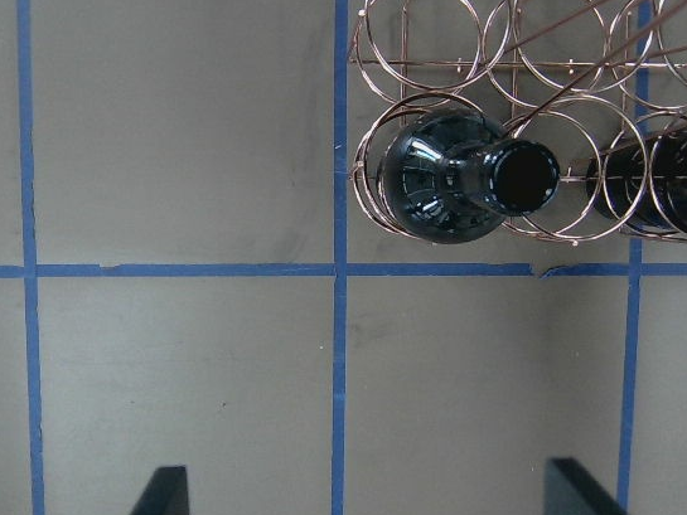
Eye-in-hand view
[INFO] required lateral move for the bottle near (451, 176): right
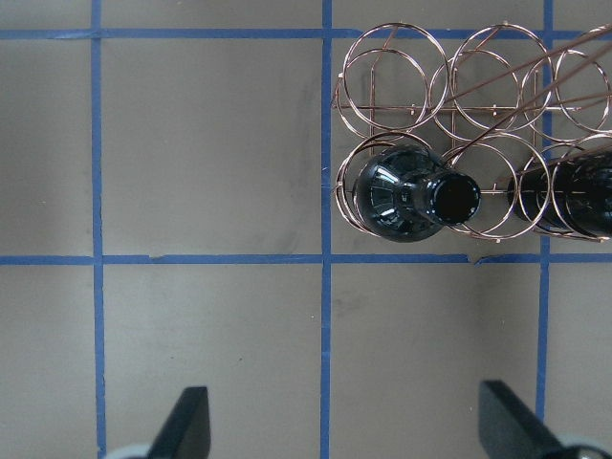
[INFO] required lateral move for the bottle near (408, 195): right
